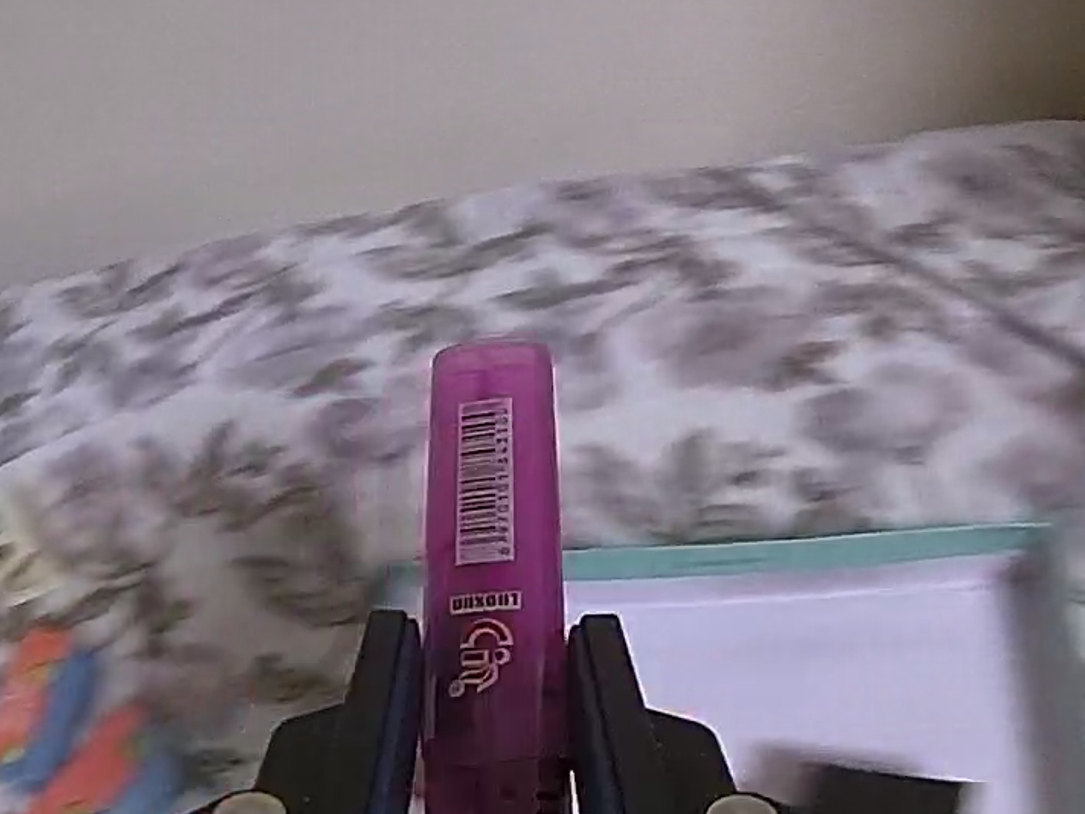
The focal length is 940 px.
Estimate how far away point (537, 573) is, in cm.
12.5
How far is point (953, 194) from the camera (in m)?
0.424
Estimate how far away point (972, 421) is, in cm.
33.8
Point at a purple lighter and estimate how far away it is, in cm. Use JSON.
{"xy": [494, 560], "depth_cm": 12.6}
